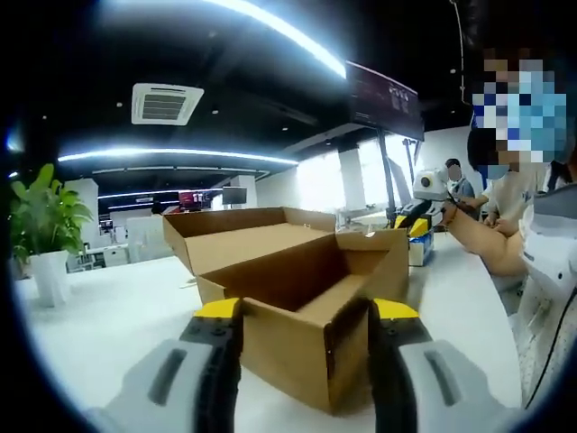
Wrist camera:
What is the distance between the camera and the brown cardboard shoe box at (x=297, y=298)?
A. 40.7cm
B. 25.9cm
B
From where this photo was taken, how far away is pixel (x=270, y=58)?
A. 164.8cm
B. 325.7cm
A
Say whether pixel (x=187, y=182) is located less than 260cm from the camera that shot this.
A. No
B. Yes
A
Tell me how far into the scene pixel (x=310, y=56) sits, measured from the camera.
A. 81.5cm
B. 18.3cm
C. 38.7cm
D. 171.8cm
D
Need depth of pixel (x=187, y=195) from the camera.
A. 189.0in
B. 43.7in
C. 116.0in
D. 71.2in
C
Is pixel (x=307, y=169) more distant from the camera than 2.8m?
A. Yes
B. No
A
